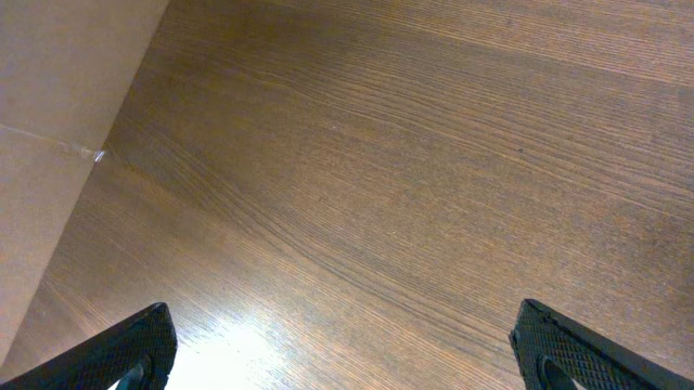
closer: point (154, 144) or point (385, 47): point (385, 47)
closer: point (676, 61) or point (207, 286): point (676, 61)
closer: point (581, 117) or point (130, 25): point (581, 117)
